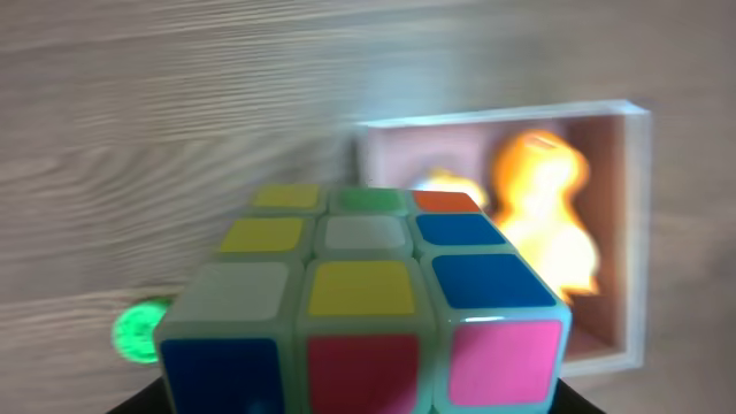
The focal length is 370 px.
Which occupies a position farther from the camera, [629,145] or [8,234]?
[8,234]

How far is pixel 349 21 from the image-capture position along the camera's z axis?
32.0 cm

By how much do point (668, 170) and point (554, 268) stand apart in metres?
0.186

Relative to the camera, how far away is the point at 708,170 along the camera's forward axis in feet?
1.195

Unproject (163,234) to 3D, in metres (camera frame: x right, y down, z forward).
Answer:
(-0.183, 0.023, 0.330)

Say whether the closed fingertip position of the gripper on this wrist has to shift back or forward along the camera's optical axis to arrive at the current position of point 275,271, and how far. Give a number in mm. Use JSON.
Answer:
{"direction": "back", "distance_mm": 30}

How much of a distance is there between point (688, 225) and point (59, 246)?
59.3cm

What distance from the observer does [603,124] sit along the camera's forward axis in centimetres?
28.4

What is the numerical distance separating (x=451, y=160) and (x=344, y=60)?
13.0 cm

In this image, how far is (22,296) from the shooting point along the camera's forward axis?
327 millimetres

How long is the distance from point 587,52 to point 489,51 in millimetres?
93

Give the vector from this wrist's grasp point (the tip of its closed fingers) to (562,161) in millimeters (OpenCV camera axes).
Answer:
(147, -69, 186)

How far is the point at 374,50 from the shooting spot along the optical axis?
1.067 ft

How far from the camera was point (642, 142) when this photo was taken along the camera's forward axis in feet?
1.165

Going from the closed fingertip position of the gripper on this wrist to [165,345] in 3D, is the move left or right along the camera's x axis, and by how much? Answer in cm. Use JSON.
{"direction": "left", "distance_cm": 2.8}

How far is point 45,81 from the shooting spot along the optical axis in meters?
0.307

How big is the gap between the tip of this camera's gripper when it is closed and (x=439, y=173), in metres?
0.261

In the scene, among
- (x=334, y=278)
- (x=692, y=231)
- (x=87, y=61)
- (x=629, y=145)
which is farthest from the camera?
(x=692, y=231)

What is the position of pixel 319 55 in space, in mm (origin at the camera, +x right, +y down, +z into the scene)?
(-44, -132, 322)

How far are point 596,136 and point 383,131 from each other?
0.563ft

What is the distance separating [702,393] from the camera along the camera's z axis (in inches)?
15.59

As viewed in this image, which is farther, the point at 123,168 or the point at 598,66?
the point at 598,66

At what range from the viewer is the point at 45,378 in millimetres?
337

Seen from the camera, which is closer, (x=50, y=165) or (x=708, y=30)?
(x=50, y=165)

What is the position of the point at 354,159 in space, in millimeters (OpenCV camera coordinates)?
(-13, -44, 336)

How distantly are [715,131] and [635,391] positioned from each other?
0.903ft

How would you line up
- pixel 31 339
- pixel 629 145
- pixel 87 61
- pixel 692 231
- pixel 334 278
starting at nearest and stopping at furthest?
pixel 334 278 < pixel 629 145 < pixel 87 61 < pixel 31 339 < pixel 692 231
